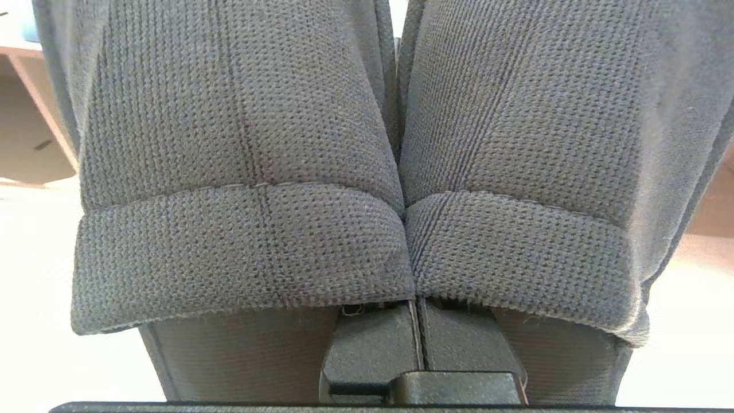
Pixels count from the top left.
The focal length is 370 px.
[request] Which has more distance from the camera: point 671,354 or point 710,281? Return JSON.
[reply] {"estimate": "point 710,281"}
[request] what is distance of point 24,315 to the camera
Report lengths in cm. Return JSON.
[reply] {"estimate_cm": 75.5}
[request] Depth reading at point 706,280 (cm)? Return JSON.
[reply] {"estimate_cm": 95.1}
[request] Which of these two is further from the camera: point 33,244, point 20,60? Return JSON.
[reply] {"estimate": "point 33,244"}
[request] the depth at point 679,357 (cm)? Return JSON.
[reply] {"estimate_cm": 79.7}
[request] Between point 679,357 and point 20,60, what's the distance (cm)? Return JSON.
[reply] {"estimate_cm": 147.8}
